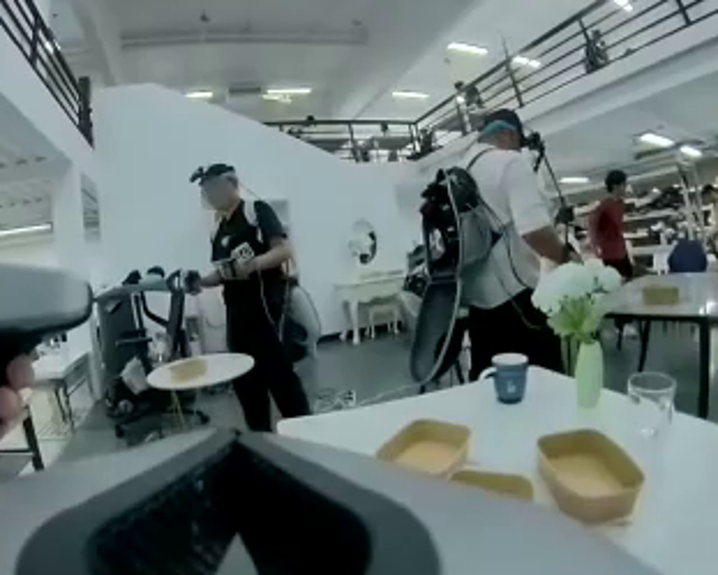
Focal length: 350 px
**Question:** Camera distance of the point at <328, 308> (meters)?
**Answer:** 4.27

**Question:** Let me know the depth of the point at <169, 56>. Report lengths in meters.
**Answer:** 4.44

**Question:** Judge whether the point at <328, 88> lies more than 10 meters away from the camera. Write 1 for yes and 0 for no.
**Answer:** 0

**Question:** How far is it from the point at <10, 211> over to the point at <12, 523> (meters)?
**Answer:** 4.75

